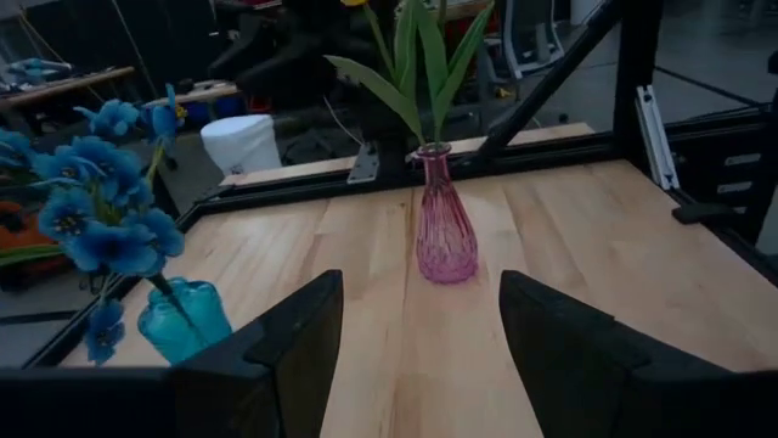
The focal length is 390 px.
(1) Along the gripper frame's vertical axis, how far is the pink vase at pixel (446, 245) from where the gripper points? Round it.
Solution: You'd move 11 centimetres down.
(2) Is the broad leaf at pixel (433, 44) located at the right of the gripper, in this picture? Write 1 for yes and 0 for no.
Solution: 1
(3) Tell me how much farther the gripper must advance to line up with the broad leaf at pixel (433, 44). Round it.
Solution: Around 23 centimetres forward.
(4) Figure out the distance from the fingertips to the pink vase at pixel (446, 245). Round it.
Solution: I estimate 30 centimetres.
